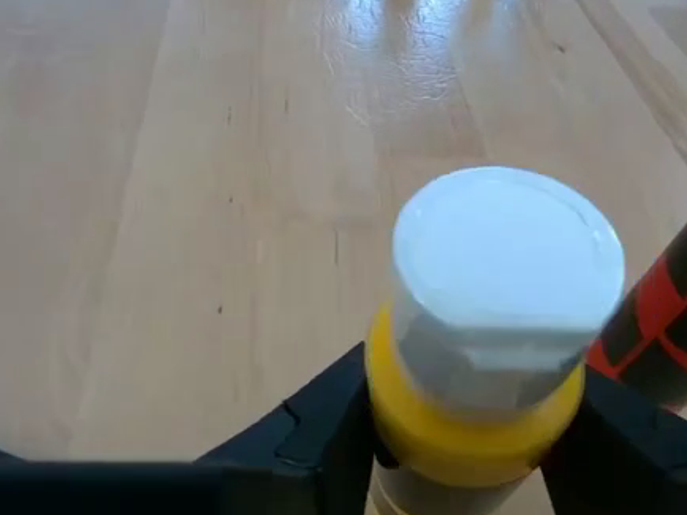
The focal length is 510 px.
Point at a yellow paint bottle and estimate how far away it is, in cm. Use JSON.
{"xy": [505, 246], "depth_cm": 5.9}
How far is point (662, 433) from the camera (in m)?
0.067
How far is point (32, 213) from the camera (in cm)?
17.5
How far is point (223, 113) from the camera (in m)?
0.216
